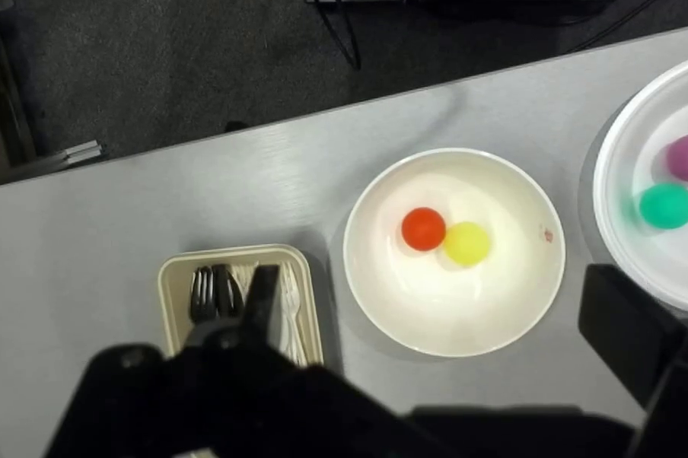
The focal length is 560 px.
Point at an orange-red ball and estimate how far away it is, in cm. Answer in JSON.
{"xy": [424, 228], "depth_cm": 49.4}
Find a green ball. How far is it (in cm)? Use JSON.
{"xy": [667, 205], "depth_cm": 46.4}
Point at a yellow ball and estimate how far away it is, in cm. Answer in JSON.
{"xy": [469, 244], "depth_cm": 48.9}
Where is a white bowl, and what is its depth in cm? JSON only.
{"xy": [455, 324], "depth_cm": 50.4}
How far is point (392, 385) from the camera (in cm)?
56.8
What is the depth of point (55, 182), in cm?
60.8
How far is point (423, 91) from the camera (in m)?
0.519
